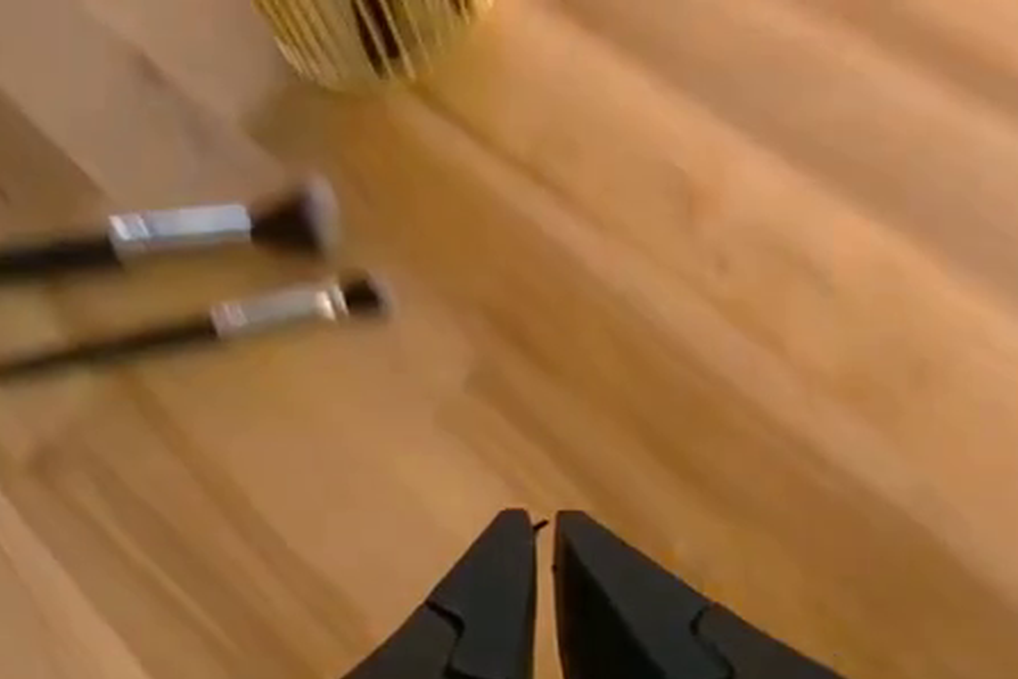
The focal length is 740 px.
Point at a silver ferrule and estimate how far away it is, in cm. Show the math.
Position in the image: (146, 231)
Edge pixels: (110, 236), (248, 220)
Apparent size = sqrt((248 - 110)^2 + (236 - 220)^2) = 139 px
Actual size ≈ 4.4 cm
Distance = focal length * actual size / apparent size = 740 * 4.4 / 139 = 23.4 cm
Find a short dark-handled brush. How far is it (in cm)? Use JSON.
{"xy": [290, 224], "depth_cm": 21.7}
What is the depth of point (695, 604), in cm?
7.5
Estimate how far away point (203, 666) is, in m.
0.198
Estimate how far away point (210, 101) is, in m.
0.245
